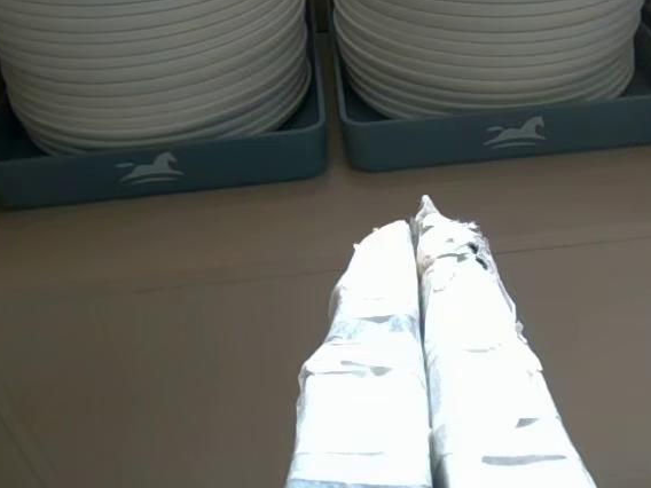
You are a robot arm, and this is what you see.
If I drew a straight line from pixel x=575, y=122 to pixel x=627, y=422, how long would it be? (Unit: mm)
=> 262 mm
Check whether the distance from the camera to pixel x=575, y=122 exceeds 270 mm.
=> yes
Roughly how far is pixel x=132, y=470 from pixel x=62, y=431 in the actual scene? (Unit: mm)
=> 71 mm
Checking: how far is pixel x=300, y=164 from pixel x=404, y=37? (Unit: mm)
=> 112 mm
